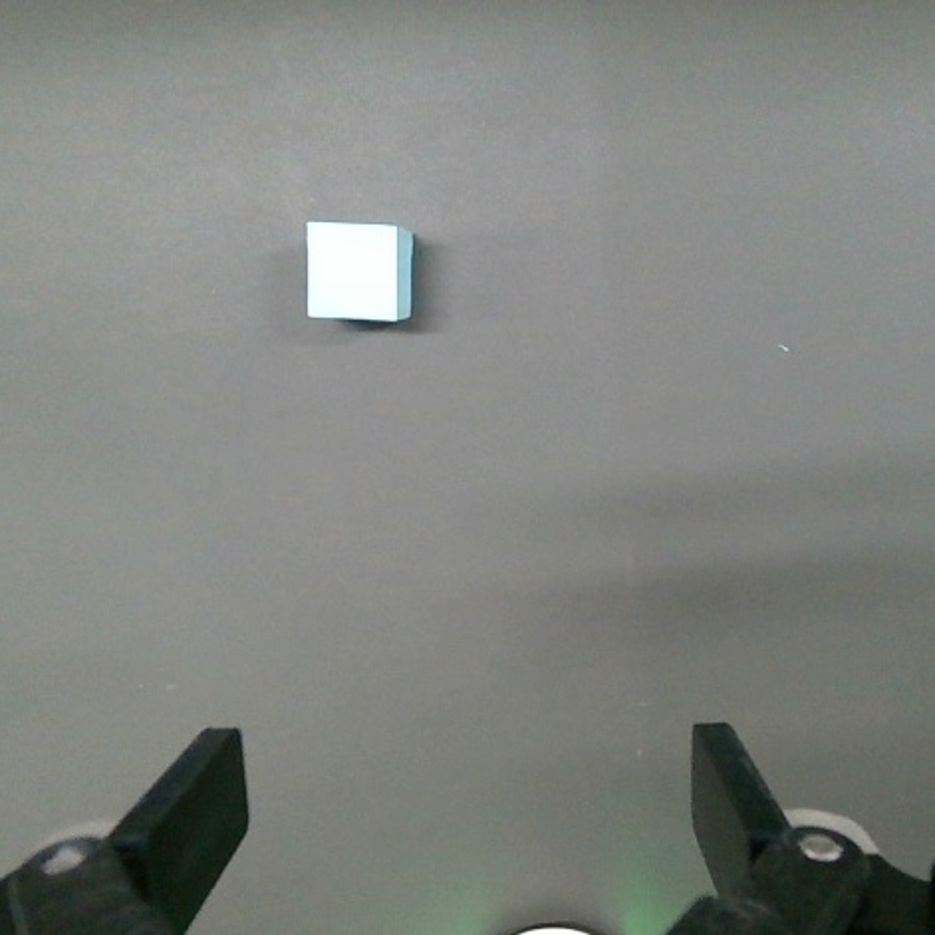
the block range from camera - 19.1 inches
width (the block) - 2.5 inches
